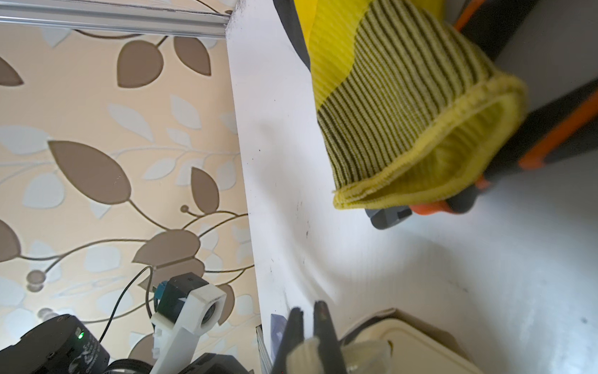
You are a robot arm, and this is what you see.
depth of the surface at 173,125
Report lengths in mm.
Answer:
approximately 509mm
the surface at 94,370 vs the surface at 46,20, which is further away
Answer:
the surface at 46,20
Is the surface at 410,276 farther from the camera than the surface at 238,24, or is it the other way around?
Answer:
the surface at 238,24
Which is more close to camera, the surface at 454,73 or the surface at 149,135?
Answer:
the surface at 454,73
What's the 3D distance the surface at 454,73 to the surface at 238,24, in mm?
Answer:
approximately 412mm
